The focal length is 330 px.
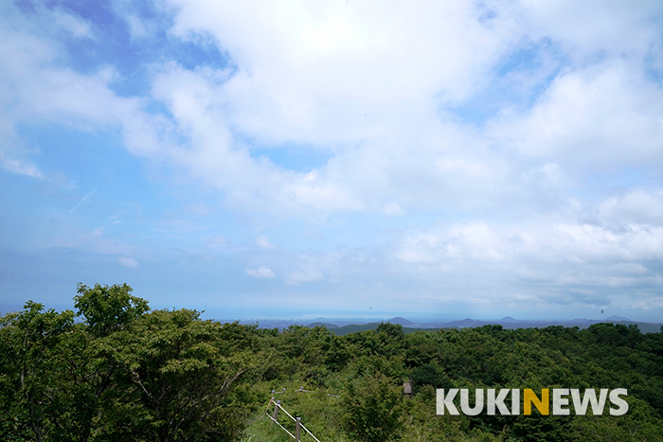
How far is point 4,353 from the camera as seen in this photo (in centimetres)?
738

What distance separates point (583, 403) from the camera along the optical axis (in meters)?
23.7

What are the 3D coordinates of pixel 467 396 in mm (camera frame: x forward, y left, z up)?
(29016, -11839, -15262)

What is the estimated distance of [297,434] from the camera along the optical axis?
32.3 feet

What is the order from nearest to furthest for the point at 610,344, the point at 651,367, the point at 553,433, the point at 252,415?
the point at 252,415 < the point at 553,433 < the point at 651,367 < the point at 610,344

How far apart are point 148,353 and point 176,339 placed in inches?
30.9

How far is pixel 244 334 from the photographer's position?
28844 mm

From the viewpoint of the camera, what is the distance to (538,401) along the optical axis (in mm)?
29219

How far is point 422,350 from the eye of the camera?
146 feet

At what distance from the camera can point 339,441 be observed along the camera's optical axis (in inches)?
491

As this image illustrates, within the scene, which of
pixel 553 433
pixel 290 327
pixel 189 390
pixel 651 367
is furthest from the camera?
pixel 651 367

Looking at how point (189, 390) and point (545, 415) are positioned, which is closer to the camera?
point (189, 390)

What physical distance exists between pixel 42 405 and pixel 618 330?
9087 centimetres

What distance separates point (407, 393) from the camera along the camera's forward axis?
1410 inches

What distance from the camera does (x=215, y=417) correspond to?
36.0 feet

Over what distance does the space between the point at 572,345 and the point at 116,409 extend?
7276cm

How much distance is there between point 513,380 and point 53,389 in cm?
4451

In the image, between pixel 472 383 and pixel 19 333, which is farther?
pixel 472 383

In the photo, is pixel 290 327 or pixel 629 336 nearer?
pixel 290 327

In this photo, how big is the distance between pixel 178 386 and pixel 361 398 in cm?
670

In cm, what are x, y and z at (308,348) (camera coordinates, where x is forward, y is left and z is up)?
(3481, 243, -1336)

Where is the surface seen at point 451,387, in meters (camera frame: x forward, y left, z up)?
(36.59, -13.16, -18.31)

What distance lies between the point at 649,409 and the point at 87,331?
54916mm
